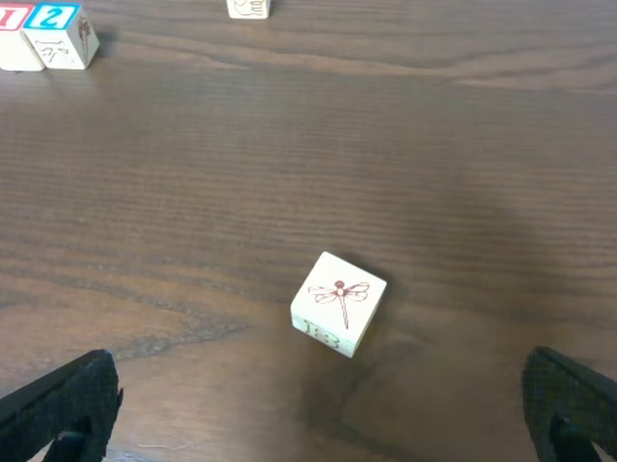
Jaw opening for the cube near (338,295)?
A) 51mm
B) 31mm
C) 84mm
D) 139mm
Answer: B
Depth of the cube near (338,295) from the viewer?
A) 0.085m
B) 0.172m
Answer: B
